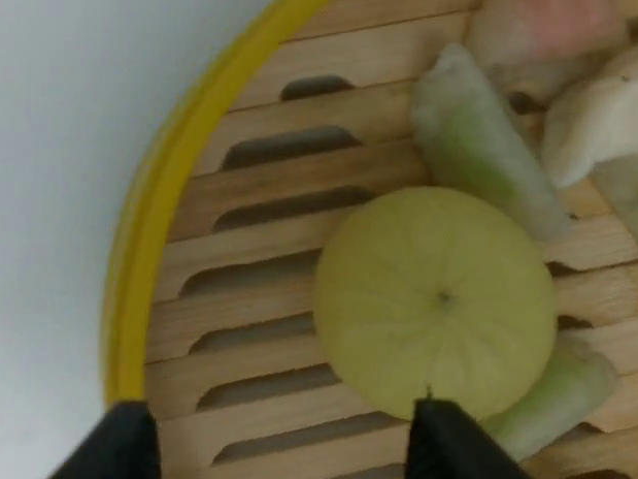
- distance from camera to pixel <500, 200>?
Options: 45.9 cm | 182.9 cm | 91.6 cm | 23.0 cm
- 23.0 cm
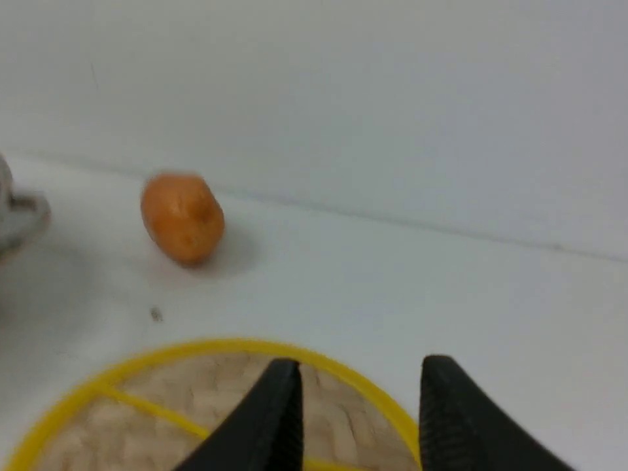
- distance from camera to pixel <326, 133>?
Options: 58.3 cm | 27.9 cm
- 58.3 cm
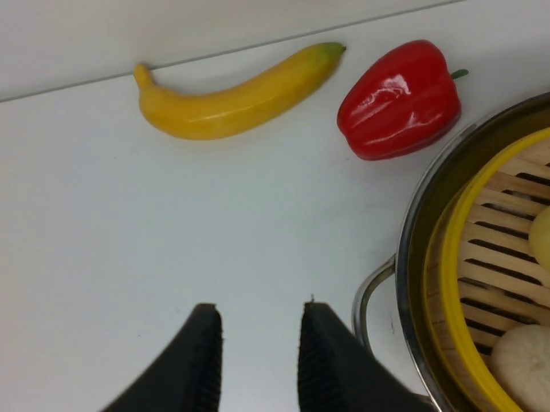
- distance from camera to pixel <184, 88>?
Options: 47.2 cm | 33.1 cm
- 47.2 cm
